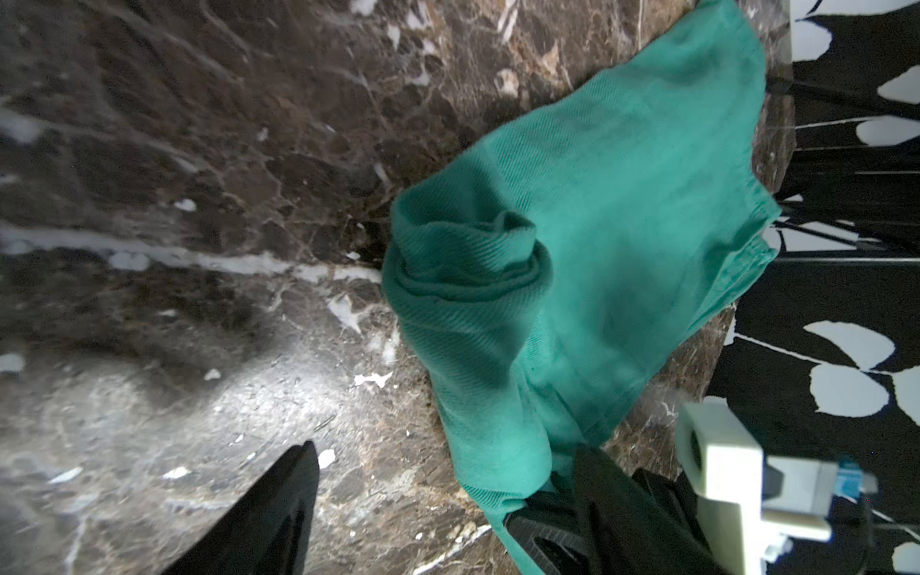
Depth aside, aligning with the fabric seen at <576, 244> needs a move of 75 millimetres to the right and 18 millimetres up.
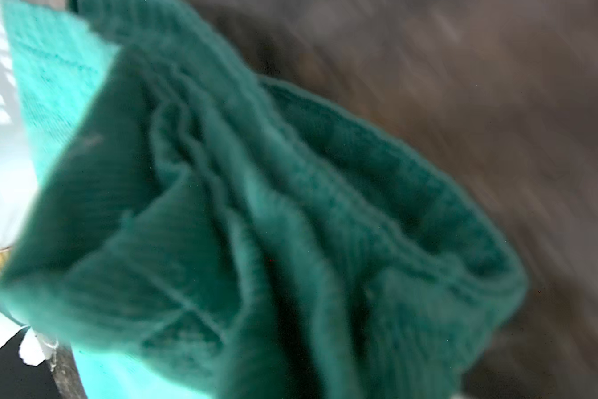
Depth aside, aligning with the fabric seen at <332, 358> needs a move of 1 millimetre to the right and 34 millimetres up.
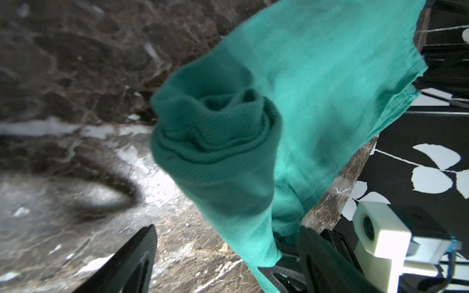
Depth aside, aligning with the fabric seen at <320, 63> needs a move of 69 millimetres to the right and 82 millimetres up.
